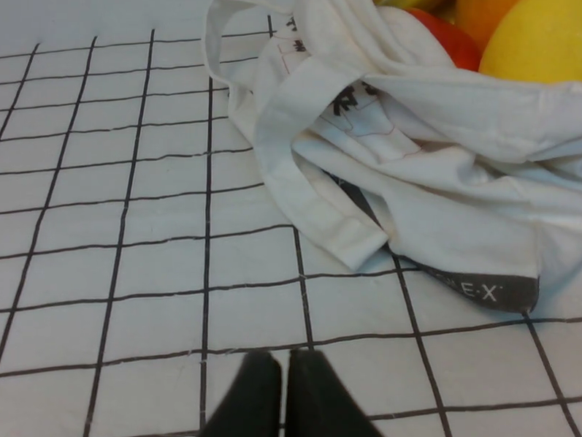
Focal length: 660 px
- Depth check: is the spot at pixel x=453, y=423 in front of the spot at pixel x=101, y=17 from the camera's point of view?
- yes
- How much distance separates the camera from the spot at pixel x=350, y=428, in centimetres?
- around 8.7 cm
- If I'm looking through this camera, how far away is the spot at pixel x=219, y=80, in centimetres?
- around 47.0 cm
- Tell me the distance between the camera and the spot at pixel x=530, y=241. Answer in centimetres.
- around 32.1 cm
